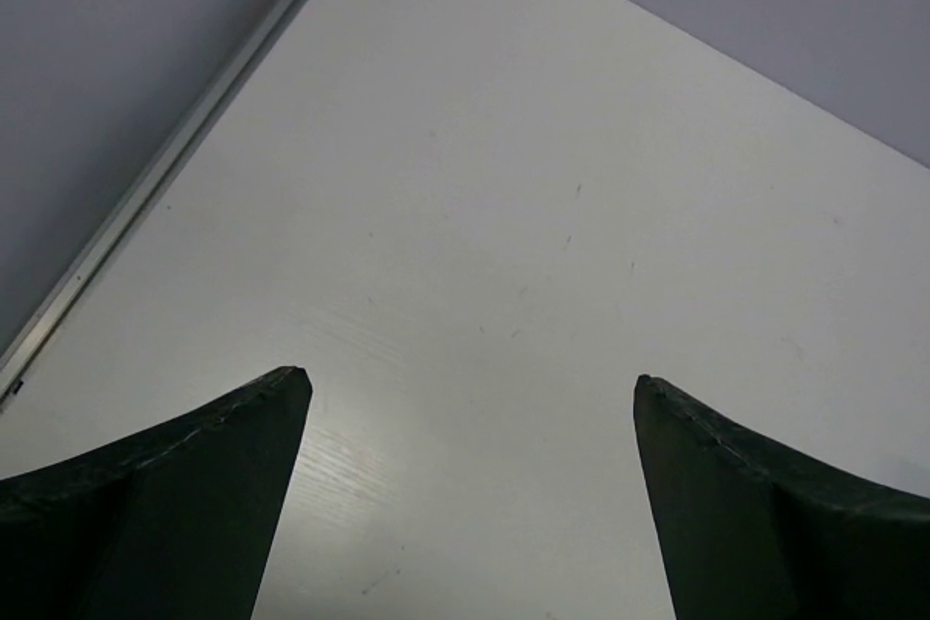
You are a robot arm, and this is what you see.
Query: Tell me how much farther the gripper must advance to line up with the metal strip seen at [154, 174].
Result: Around 11.4 inches
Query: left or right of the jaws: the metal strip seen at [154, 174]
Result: Left
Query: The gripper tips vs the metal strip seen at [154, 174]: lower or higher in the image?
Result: Lower
